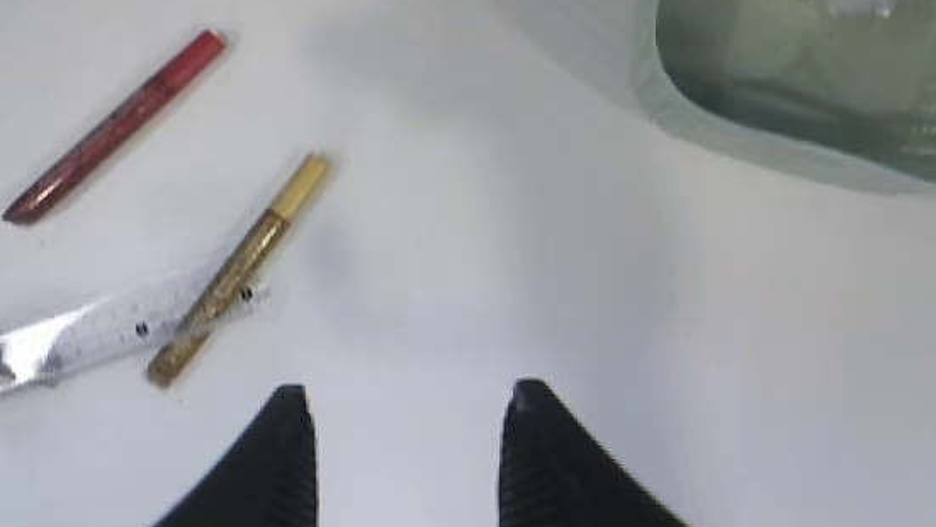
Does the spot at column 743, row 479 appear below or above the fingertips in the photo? In the photo, the spot at column 743, row 479 is below the fingertips.
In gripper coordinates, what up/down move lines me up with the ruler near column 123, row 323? Shift 12.6 cm down.
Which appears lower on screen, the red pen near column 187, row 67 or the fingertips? In the image, the fingertips appear lower than the red pen near column 187, row 67.
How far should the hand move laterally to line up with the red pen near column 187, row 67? Roughly 9.5 cm left for the red pen.
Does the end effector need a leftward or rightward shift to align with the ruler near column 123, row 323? Left, as far as I can tell.
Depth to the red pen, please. 38.9 cm from the camera.
